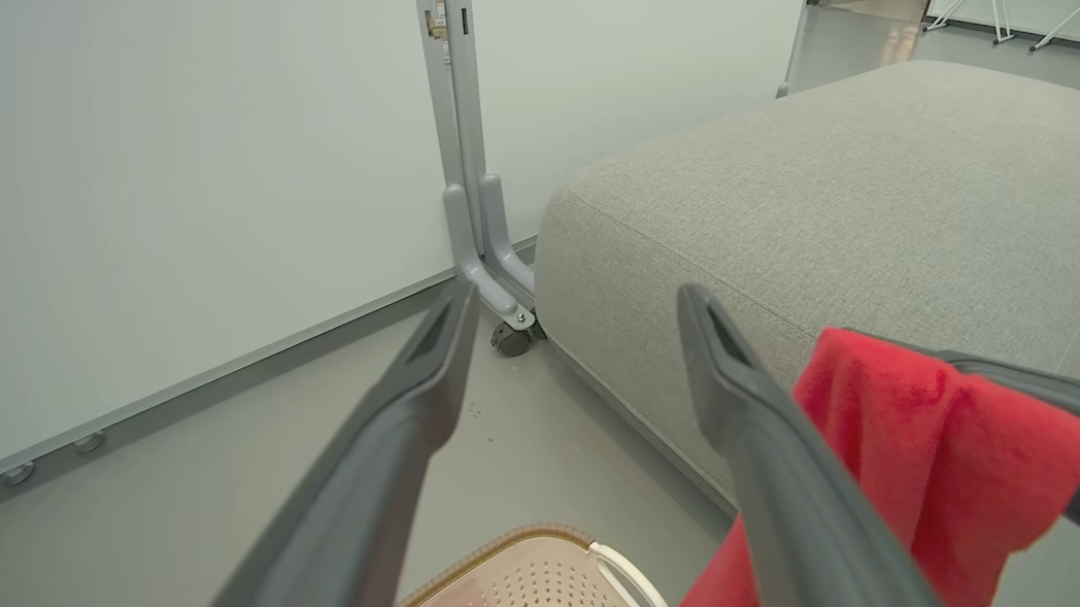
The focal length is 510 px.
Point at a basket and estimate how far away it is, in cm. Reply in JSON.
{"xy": [531, 576], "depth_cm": 48.6}
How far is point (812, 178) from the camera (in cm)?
56.5
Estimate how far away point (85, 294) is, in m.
0.574
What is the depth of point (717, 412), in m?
0.081
